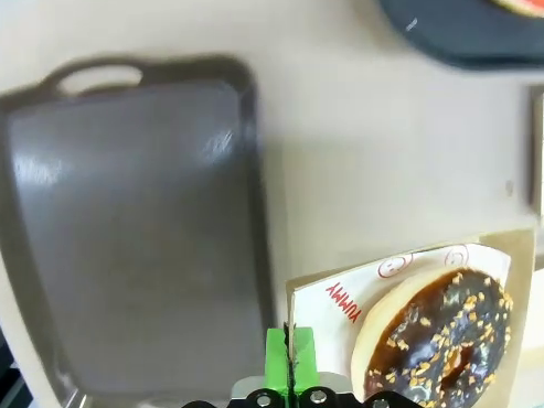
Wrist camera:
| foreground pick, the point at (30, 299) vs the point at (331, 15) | the point at (331, 15) |
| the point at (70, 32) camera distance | 32.5 centimeters |
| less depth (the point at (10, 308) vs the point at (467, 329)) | the point at (467, 329) |
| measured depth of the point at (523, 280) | 16.6 centimeters |
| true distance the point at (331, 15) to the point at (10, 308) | 47.4 centimeters |
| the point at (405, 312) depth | 14.6 centimeters |
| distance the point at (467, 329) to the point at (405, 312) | 3.7 centimeters |
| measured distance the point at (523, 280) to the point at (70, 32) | 40.8 centimeters |
